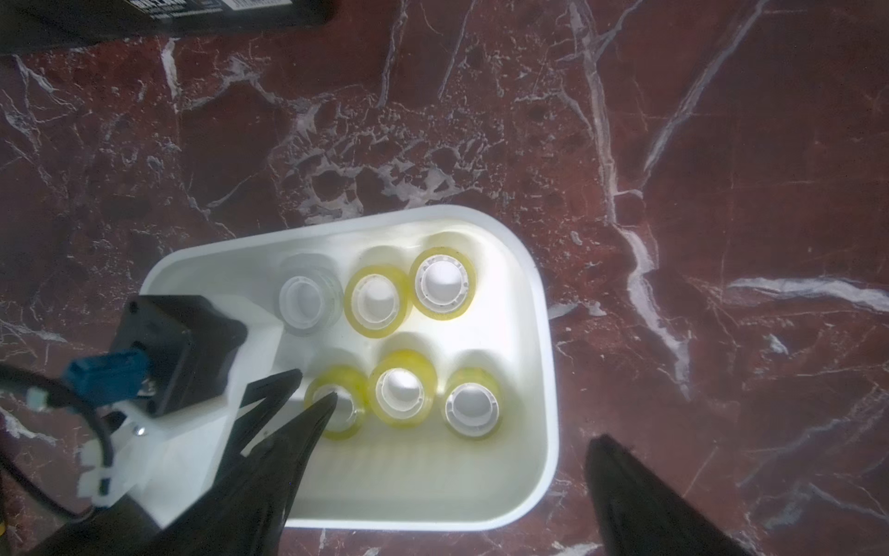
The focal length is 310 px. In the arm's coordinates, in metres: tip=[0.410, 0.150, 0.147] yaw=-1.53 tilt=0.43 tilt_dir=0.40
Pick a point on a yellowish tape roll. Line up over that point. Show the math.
Yellowish tape roll: pixel (442, 271)
Spot straight below the gripper: (467, 336)
Offset right in the picture ≈ -0.016 m
Offset up in the picture ≈ 0.045 m
Picture right, in the arm's axes = (cos(yaw), sin(yaw)) = (cos(-1.53), sin(-1.53)) = (0.041, -0.999)
Picture up, in the arm's axes = (-sin(yaw), cos(yaw)) = (0.999, 0.041)
Move = offset right × picture right + offset up × picture up = -0.016 × (0.041, -0.999) + 0.045 × (0.999, 0.041) = (0.044, 0.018) m
New position = tip + move = (0.410, 0.150) + (0.044, 0.018) = (0.454, 0.168) m
Length of the move = √(0.044² + 0.018²) = 0.048 m
Already lined up (within 0.02 m)? 0.048 ≥ 0.02, so no
